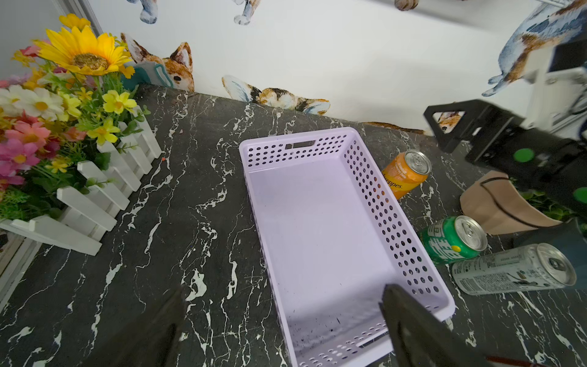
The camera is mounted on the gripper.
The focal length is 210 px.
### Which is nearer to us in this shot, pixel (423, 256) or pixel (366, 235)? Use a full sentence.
From the camera's viewpoint, the closer of pixel (423, 256) and pixel (366, 235) is pixel (423, 256).

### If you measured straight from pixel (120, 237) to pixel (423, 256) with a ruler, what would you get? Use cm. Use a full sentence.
The straight-line distance between pixel (120, 237) and pixel (423, 256) is 47.7 cm.

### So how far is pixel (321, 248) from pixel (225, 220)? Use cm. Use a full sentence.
A straight line from pixel (321, 248) to pixel (225, 220) would be 18.5 cm long.

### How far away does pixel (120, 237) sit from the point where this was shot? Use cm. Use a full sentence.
The distance between the lens and pixel (120, 237) is 33.2 cm.

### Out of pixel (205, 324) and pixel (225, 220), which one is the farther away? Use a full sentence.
For pixel (205, 324) versus pixel (225, 220), the deeper object is pixel (225, 220).

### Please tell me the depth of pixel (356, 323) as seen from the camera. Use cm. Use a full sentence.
In camera coordinates, pixel (356, 323) has a depth of 33.5 cm.

